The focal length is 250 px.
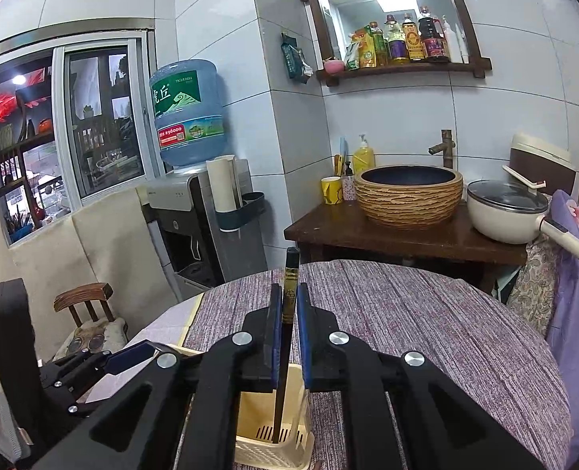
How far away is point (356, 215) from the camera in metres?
0.844

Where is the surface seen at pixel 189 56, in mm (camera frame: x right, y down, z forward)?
(-445, -794, 810)

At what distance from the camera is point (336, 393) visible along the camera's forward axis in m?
0.273

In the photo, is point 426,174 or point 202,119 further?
point 426,174

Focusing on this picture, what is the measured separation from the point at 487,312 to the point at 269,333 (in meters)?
0.448

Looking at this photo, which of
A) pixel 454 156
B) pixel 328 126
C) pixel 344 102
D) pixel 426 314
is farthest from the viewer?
pixel 328 126

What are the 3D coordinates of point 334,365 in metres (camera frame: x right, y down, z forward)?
(0.014, 0.042, 0.070)

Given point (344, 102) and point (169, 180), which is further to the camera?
point (344, 102)

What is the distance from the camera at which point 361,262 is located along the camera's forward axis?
56.2cm

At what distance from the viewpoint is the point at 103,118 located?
71.9cm

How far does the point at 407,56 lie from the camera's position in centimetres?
66.4

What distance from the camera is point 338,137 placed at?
1.052 meters

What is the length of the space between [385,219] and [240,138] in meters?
0.588

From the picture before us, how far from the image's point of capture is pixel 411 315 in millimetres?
377

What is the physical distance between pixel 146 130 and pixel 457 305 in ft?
3.887

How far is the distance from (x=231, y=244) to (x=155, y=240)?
366 millimetres

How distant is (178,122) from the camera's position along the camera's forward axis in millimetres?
682

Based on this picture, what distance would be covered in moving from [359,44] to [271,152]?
0.591 metres

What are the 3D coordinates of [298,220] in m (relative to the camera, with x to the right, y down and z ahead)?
(0.032, -0.053, 0.908)

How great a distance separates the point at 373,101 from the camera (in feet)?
2.932

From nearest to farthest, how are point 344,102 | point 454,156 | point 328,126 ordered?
point 454,156, point 344,102, point 328,126

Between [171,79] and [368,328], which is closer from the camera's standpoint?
[368,328]

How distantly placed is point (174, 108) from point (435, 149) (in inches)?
35.84
